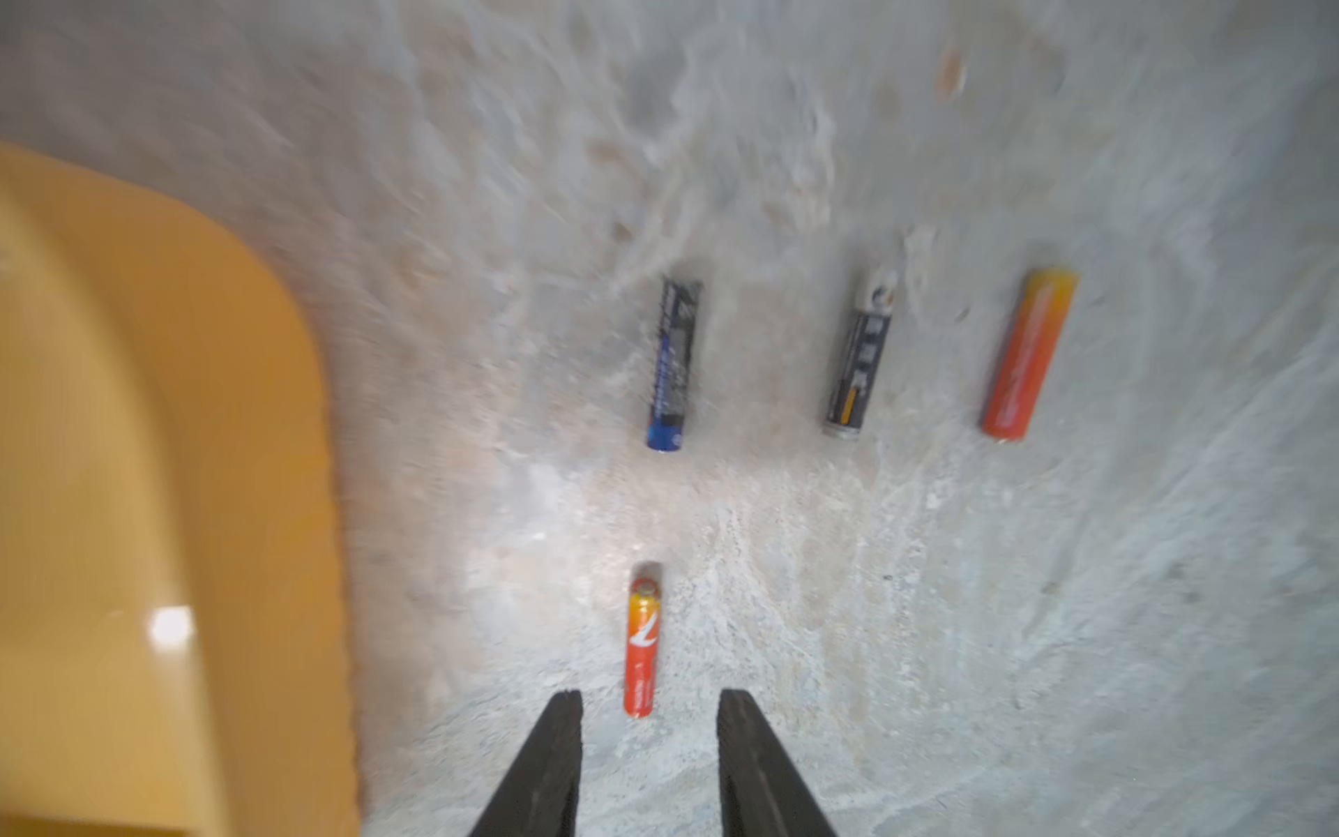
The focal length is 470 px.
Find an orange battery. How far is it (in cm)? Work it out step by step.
Location: (641, 646)
Endpoints: (639, 718), (647, 569)
Span in pixels = sqrt((647 - 639)^2 + (718 - 569)^2) = 149 px
Actual span: about 4.7 cm
Depth = focal length * actual span / span in pixels = 470 * 4.7 / 149 = 14.8 cm
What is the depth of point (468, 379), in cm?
13.5
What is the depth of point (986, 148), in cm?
12.2
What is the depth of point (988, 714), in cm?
17.5
